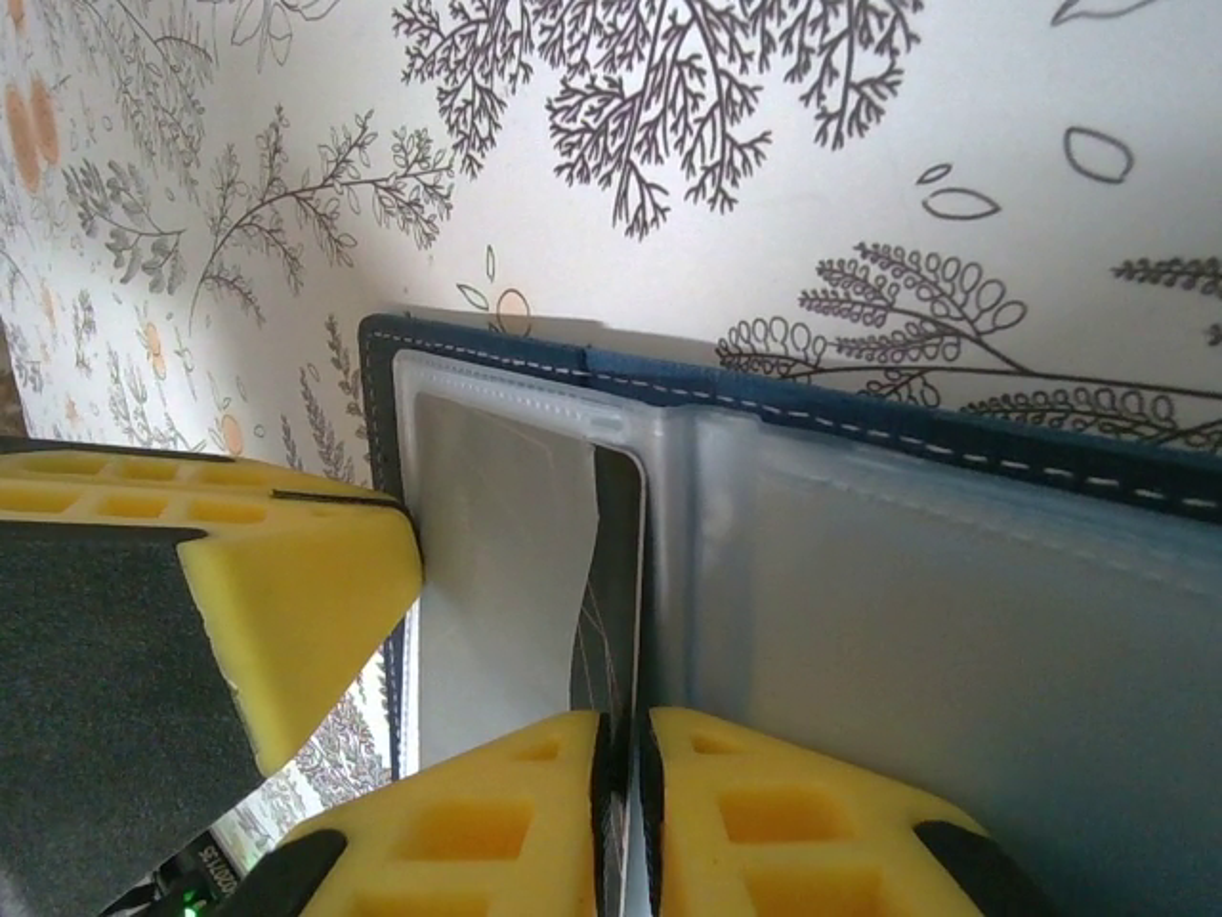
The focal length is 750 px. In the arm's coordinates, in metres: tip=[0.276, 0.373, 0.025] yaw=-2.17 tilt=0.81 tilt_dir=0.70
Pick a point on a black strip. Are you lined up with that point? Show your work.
Black strip: pixel (615, 554)
Spot straight below the gripper: (634, 736)
Offset right in the picture ~ -0.004 m
Offset up in the picture ~ 0.022 m
Picture right, in the arm's axes = (cos(yaw), sin(yaw)) = (cos(-2.17), sin(-2.17)) = (-0.564, -0.826)
Picture up, in the arm's axes = (-sin(yaw), cos(yaw)) = (0.826, -0.564)
Move = offset right * picture right + offset up * picture up = -0.004 * (-0.564, -0.826) + 0.022 * (0.826, -0.564) = (0.020, -0.009) m
Target = tip + move = (0.276, 0.373) + (0.020, -0.009) = (0.296, 0.364) m
Distance to move = sqrt(0.020**2 + (-0.009)**2) = 0.022 m
Lined up (within 0.02 m)? 0.022 >= 0.02, so no
